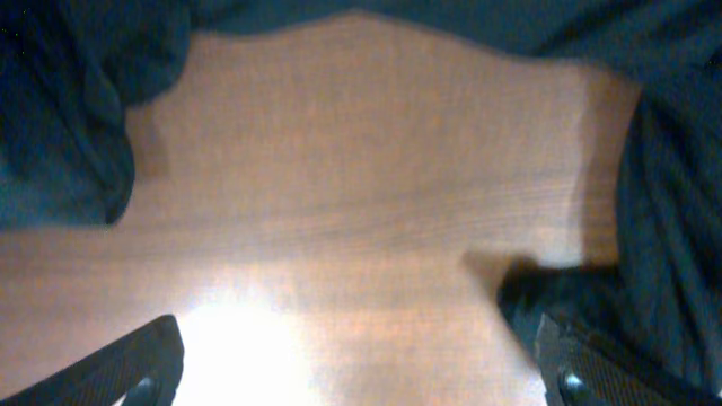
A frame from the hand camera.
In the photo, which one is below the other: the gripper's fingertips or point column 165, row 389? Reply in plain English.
In the photo, point column 165, row 389 is below the gripper's fingertips.
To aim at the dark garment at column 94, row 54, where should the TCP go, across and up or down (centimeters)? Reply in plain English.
21.1 centimeters to the left and 5.2 centimeters up, roughly.
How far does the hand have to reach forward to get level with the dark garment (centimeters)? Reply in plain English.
The dark garment: 23.7 centimeters.
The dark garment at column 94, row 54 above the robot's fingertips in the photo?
Yes.
